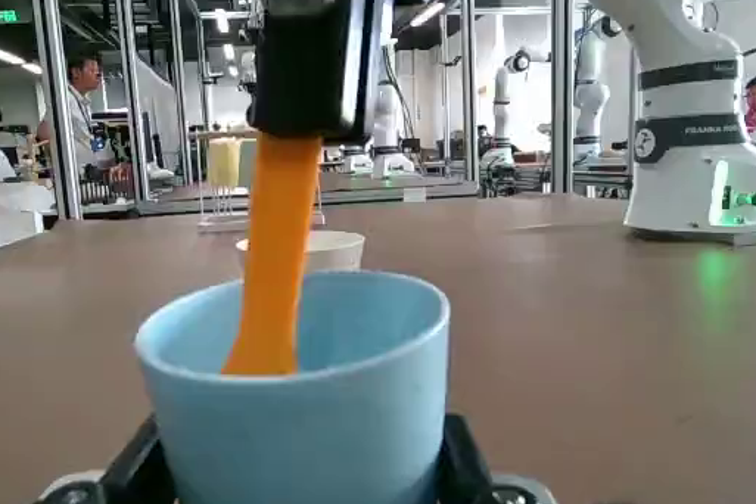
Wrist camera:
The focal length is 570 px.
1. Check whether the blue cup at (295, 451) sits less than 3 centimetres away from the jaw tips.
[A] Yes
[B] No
[B] No
